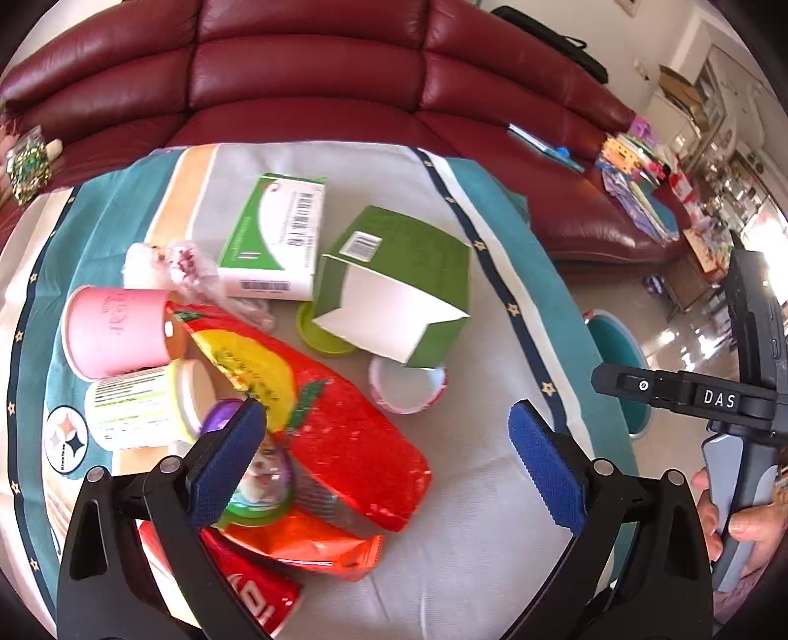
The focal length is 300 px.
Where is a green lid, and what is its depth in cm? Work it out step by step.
Location: (318, 338)
Endpoints: (297, 311), (340, 355)
Size in pixels = √((340 − 297)² + (355 − 311)²) = 62 px
Real size ≈ 4.9 cm
Distance = focal length × real size / size in pixels = 300 × 4.9 / 62 = 23.7 cm
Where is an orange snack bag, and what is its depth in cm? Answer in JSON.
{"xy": [299, 538], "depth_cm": 11.1}
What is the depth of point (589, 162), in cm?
111.0
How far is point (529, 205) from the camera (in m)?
0.602
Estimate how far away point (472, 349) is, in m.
0.264
